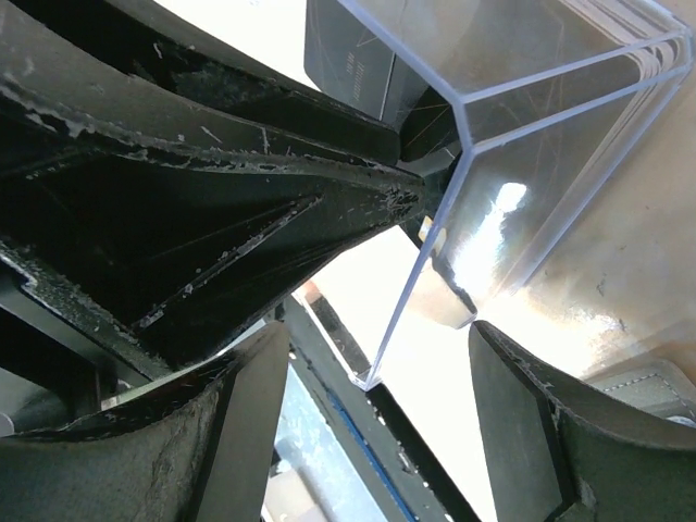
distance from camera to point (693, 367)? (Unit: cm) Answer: About 10.7 cm.
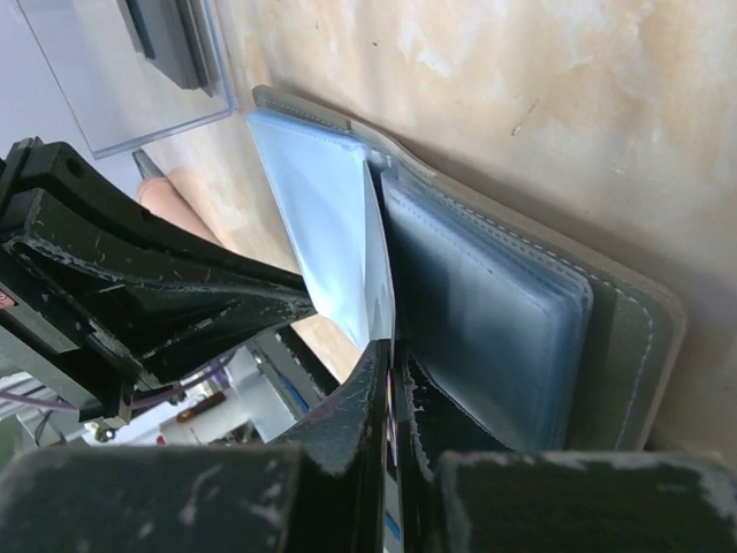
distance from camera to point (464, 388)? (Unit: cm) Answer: About 12.7 cm.
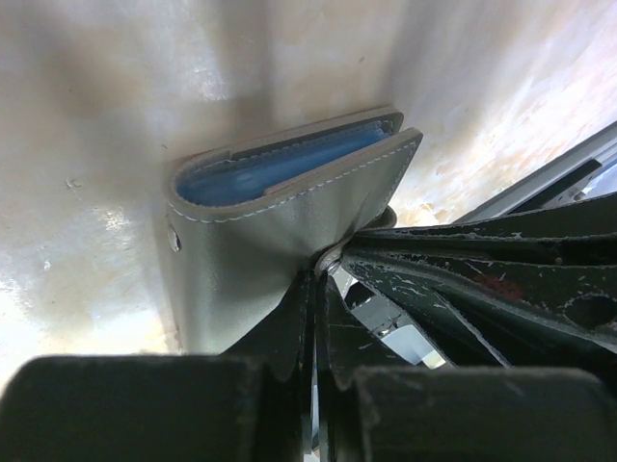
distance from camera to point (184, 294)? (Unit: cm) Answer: About 11.8 cm.
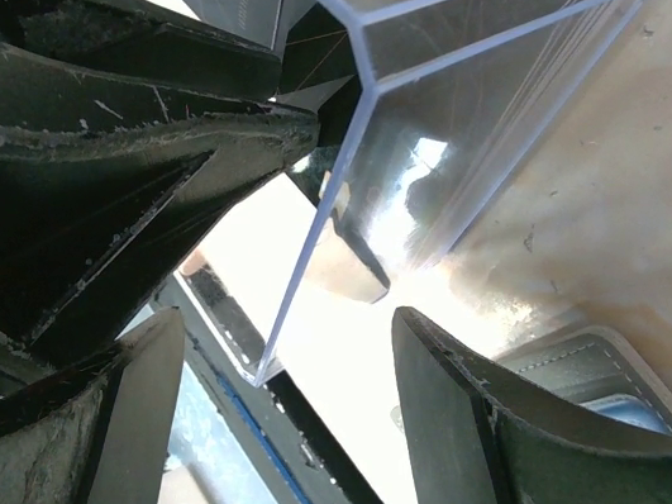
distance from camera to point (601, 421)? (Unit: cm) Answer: About 8.0 cm.
